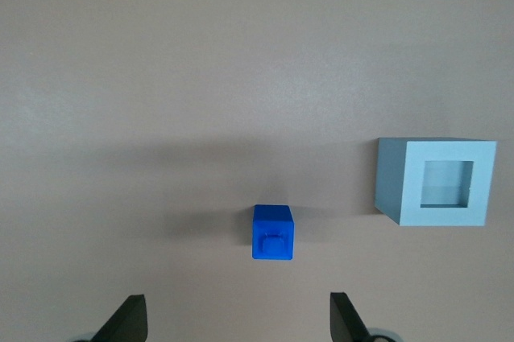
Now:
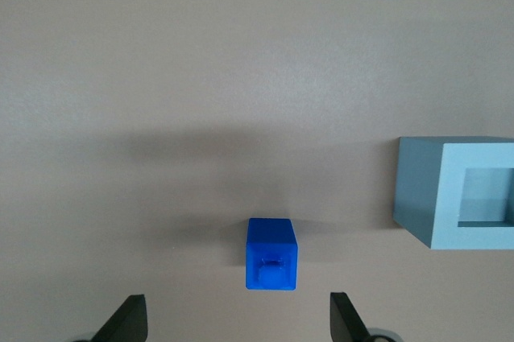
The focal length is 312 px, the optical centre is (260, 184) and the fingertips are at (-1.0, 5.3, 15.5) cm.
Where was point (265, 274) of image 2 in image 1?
[268, 244]
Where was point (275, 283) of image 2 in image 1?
[276, 253]
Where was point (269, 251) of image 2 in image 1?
[271, 227]
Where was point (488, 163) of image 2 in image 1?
[443, 157]
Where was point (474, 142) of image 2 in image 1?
[432, 141]
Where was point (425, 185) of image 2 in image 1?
[395, 175]
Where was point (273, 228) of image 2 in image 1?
[274, 209]
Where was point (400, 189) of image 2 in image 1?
[379, 180]
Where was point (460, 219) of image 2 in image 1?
[422, 202]
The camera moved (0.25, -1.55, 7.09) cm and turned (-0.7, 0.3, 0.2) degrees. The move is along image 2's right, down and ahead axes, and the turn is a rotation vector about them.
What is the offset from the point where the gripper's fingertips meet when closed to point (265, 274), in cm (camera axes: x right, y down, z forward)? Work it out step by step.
Same point in image 1: (268, 244)
Lens distortion: small
With the camera's turn undone = (268, 244) rotated by (0.7, -0.3, -0.2) degrees = (267, 240)
Shift in y = 240 − 274 = -34 px
Pixels from centre = 240 − 184 = 56 px
Depth = (focal length × move down − pixels from centre × move ahead) ÷ shift = (312 × (-1.55) − 56 × 7.09) ÷ (-34) = (-483.6 − 397.04) ÷ (-34) = -880.64 ÷ (-34) = 25.9 cm
Right of the camera = (x − centre x) × depth ÷ focal length = (265 − 260) × 25.9 ÷ 312 = 0.4 cm
Down from the camera = (y − centre y) × depth ÷ focal length = (274 − 184) × 25.9 ÷ 312 = 7.5 cm
Offset = (right, down, depth) − fingertips = (0.4, 7.5, 25.9) − (-1.0, 5.3, 15.5) = (1.4, 2.2, 10.4) cm
Between the fingers? no
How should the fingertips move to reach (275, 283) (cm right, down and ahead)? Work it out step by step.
Same point in image 1: (276, 253)
Lens distortion: small
With the camera's turn undone = (276, 253) rotated by (0.7, -0.3, -0.2) degrees = (275, 249)
Shift in y = 249 − 283 = -34 px
Pixels from centre = 249 − 184 = 65 px
Depth = (focal length × move down − pixels from centre × move ahead) ÷ shift = (312 × (-1.55) − 65 × 7.09) ÷ (-34) = (-483.6 − 460.85) ÷ (-34) = -944.45 ÷ (-34) = 27.8 cm
Right of the camera = (x − centre x) × depth ÷ focal length = (275 − 260) × 27.8 ÷ 312 = 1.3 cm
Down from the camera = (y − centre y) × depth ÷ focal length = (283 − 184) × 27.8 ÷ 312 = 8.8 cm
Offset = (right, down, depth) − fingertips = (1.3, 8.8, 27.8) − (-1.0, 5.3, 15.5) = (2.3, 3.5, 12.3) cm
Between the fingers? no
